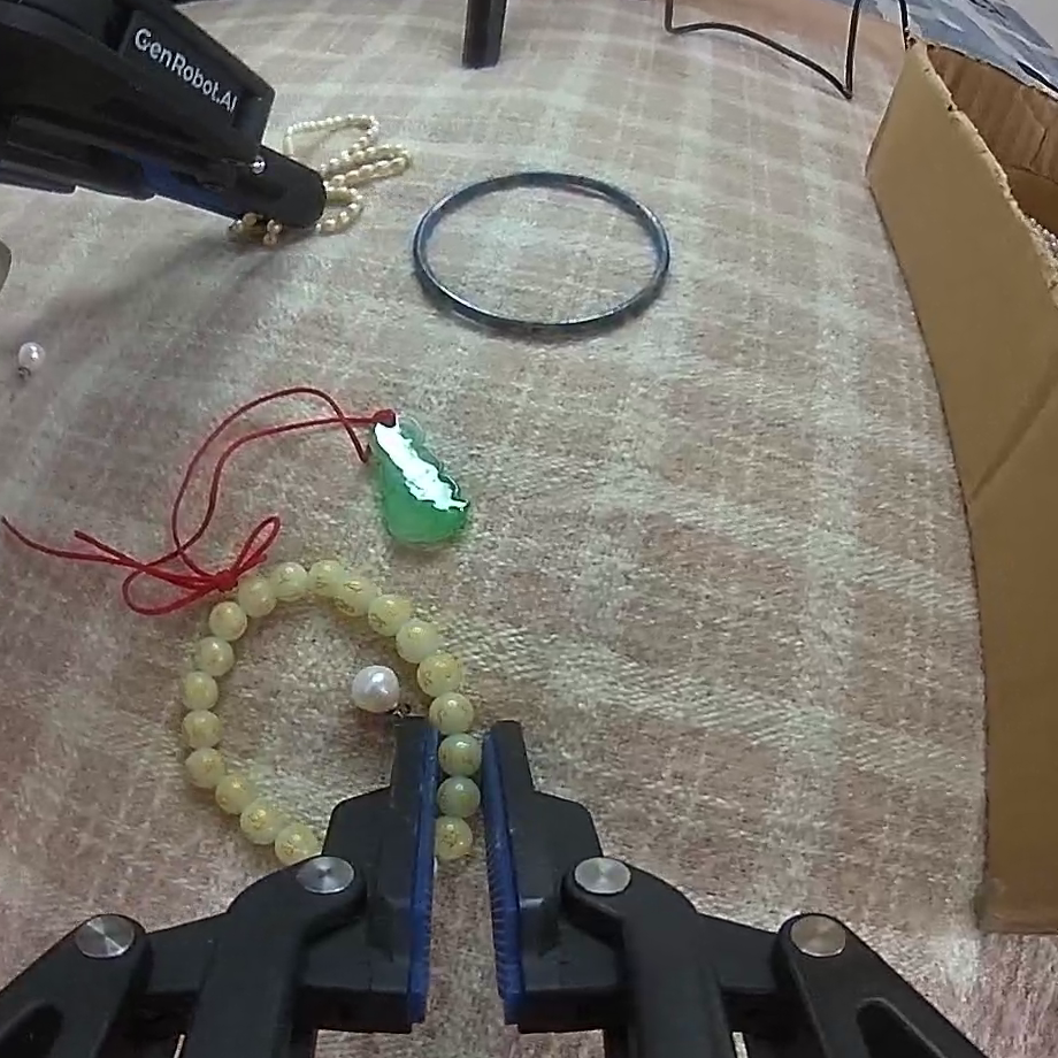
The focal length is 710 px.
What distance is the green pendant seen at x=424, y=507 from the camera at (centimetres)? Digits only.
14.5
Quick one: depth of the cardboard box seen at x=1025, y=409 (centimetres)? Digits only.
11.1
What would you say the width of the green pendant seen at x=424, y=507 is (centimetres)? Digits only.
1.5
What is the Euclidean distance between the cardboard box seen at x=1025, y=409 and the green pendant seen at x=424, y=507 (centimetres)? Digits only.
13.4
